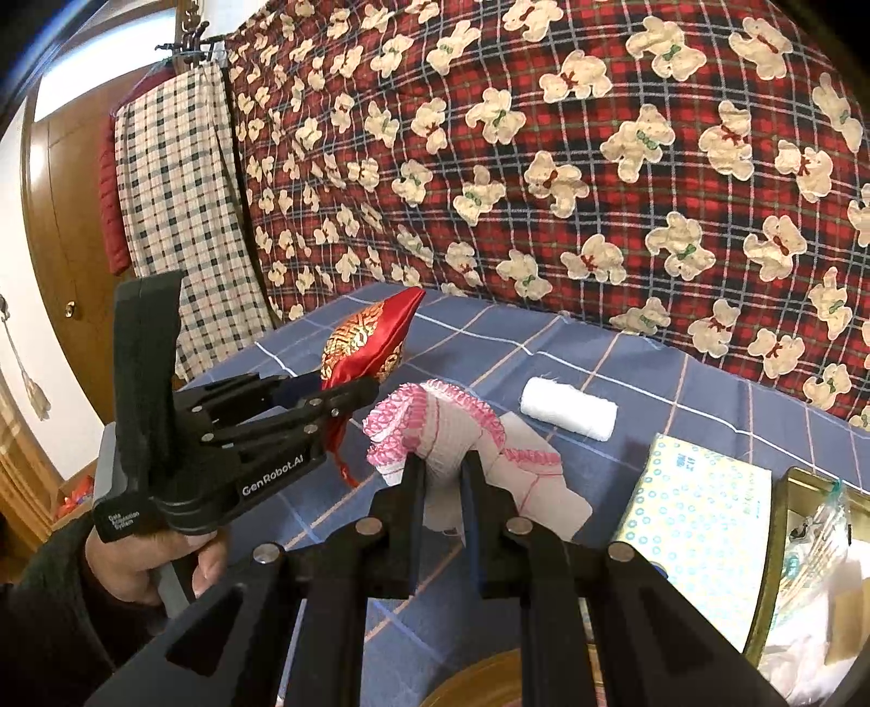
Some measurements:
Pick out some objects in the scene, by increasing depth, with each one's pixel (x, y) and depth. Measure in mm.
white thread spool: [563, 405], 248 mm
checkered cloth: [490, 351], 363 mm

